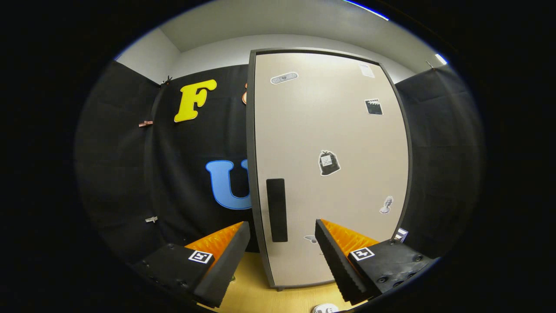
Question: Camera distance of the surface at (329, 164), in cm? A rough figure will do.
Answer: Estimated at 27 cm.

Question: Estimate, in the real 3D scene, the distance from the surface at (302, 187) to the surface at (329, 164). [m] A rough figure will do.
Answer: The distance is about 0.07 m.

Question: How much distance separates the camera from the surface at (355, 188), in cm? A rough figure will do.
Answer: Depth: 27 cm.

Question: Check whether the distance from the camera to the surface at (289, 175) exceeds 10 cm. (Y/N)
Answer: Y

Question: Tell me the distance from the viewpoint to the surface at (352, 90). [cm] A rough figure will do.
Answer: Looks like 26 cm.

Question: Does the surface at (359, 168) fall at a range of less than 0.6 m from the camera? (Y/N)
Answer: Y

